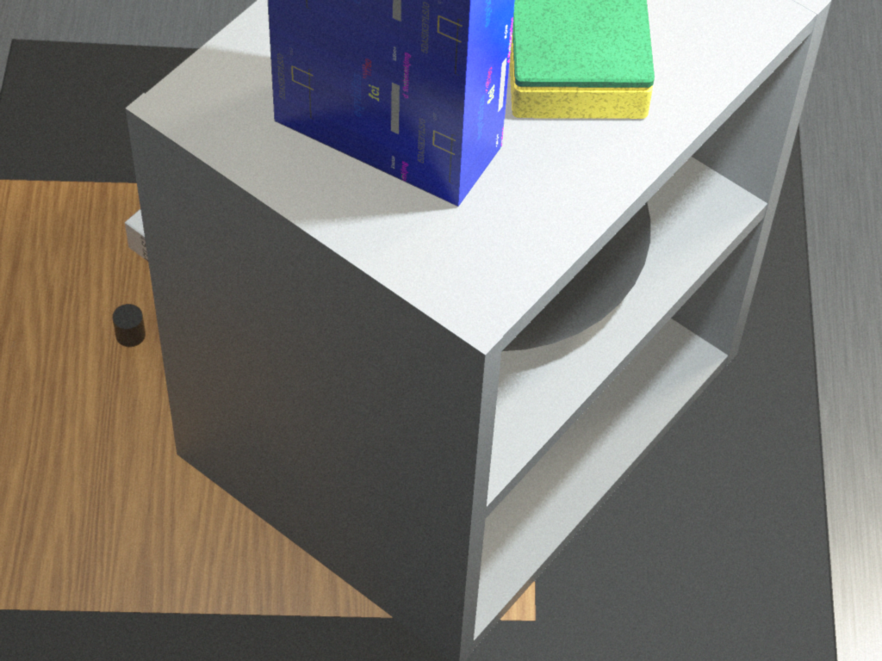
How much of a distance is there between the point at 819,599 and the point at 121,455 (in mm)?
415

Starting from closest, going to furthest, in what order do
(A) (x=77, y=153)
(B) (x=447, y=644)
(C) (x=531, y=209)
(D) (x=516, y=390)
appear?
(C) (x=531, y=209), (D) (x=516, y=390), (B) (x=447, y=644), (A) (x=77, y=153)

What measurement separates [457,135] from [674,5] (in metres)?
0.174

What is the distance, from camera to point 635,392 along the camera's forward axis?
1.245 meters

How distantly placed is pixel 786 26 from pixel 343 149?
23.0 cm

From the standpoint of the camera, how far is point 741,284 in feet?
3.950

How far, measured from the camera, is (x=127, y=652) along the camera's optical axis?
45.36 inches

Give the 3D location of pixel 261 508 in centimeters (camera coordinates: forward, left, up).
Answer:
(119.2, 10.3, -10.2)

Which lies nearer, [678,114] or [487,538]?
[678,114]

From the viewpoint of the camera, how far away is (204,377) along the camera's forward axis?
1.118m

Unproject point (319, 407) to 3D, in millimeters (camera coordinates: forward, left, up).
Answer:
(1044, 61, -39)

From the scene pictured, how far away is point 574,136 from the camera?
965 millimetres

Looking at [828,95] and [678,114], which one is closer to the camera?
[678,114]

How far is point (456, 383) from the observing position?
92.9 centimetres

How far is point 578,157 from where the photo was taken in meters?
0.958

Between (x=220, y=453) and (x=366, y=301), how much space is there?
27.3 centimetres

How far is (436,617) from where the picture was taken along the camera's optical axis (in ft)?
3.696

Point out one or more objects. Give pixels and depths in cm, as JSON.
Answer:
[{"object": "cap", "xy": [128, 325], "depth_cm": 125.1}]
